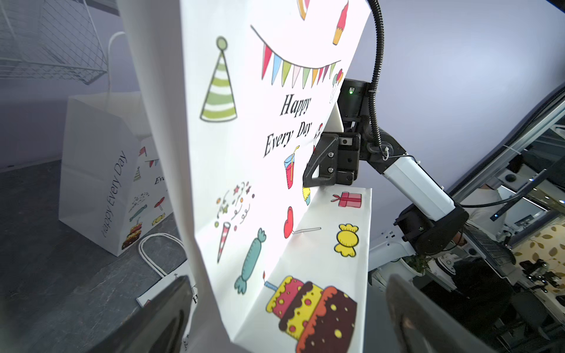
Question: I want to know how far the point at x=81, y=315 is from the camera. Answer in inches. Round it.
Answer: About 13 inches

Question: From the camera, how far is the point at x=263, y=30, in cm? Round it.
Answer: About 8 centimeters

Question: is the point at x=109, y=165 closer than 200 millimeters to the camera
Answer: No

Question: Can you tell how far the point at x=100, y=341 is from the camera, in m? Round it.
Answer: About 0.32 meters

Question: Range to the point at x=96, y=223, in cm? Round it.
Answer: About 40 centimeters

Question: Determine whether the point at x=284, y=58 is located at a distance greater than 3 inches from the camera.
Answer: Yes

